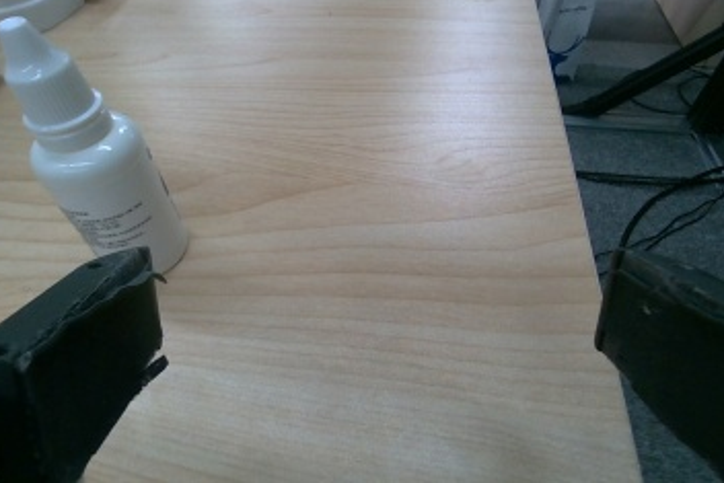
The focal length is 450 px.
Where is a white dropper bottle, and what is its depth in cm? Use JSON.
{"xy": [101, 159], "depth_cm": 12.0}
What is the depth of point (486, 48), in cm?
24.5
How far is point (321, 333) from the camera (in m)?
0.14
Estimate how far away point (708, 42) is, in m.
0.97
